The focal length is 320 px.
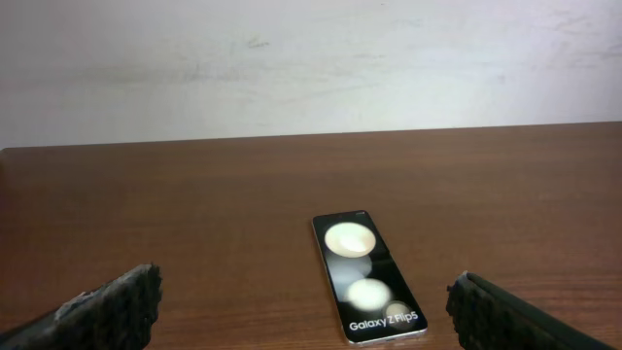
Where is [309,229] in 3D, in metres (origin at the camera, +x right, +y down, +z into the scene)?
(-0.003, 0.065, 0.377)

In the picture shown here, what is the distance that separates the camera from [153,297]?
93mm

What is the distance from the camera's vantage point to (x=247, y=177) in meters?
0.487

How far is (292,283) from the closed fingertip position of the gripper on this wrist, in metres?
0.226

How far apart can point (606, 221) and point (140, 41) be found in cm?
71.7

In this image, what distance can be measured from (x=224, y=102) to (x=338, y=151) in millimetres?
230

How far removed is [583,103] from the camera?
62.2cm

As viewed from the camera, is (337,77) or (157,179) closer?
(157,179)

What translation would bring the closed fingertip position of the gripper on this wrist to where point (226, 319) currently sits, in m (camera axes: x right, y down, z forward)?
(-0.073, 0.092, 0.180)

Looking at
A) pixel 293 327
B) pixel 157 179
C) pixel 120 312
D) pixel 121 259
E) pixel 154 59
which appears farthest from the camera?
pixel 154 59

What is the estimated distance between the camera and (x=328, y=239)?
13.83 inches

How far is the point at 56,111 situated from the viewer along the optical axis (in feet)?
1.881

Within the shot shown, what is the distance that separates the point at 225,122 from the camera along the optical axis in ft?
1.979

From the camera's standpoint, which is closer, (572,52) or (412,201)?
(412,201)

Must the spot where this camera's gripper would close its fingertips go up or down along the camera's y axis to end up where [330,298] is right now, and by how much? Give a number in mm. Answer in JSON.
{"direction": "down", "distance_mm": 81}

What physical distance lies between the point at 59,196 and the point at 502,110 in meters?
0.779

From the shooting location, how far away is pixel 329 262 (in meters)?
0.320

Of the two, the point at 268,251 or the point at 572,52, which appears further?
the point at 572,52

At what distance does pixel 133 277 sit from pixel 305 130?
1.808 ft

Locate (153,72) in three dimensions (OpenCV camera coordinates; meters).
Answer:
(-0.278, -0.181, 0.550)

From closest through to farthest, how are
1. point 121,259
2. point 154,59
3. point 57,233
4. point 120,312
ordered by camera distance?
point 120,312
point 121,259
point 57,233
point 154,59

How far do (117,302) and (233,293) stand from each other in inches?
9.47

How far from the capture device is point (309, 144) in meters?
0.583

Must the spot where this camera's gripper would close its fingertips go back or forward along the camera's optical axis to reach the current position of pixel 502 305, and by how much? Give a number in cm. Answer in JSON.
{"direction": "back", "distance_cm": 2.0}

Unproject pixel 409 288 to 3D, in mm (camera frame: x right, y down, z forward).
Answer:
(93, 107, 300)

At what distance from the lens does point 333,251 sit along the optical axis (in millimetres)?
334

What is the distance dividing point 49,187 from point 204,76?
297 mm
